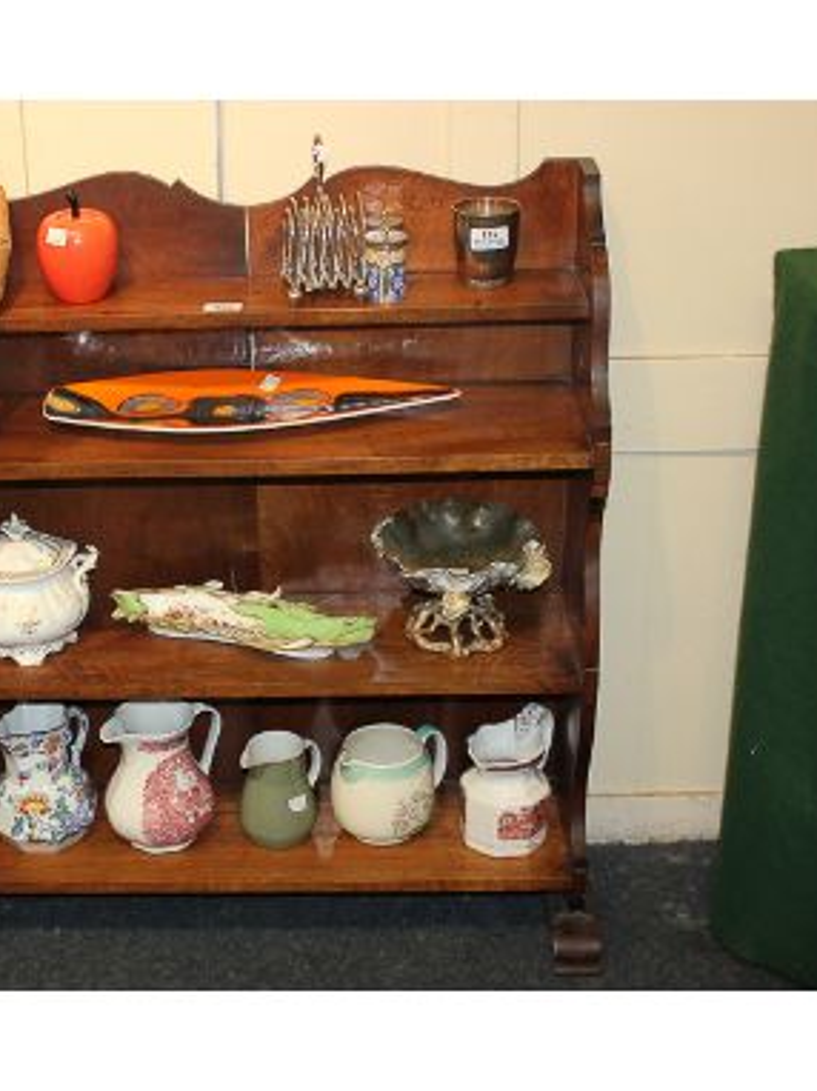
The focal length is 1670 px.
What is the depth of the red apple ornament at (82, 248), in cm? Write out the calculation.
Edges: (74, 191), (74, 305)
Real size ~ 14.9 cm
Size in the image = 305 - 191 = 114 px
Distance = focal length * real size / size in the image = 1670 * 14.9 / 114 = 218.3 cm
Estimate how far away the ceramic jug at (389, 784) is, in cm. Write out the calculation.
Edges: (389, 723), (389, 846)
Real size ~ 18.3 cm
Size in the image = 846 - 723 = 123 px
Distance = focal length * real size / size in the image = 1670 * 18.3 / 123 = 248.5 cm
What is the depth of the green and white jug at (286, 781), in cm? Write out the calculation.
Edges: (281, 729), (281, 848)
Real size ~ 17.9 cm
Size in the image = 848 - 729 = 119 px
Distance = focal length * real size / size in the image = 1670 * 17.9 / 119 = 251.2 cm
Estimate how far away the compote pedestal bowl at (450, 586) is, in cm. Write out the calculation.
Edges: (375, 553), (551, 554)
Real size ~ 24.9 cm
Size in the image = sqrt((551 - 375)**2 + (554 - 553)**2) = 176 px
Distance = focal length * real size / size in the image = 1670 * 24.9 / 176 = 236.3 cm
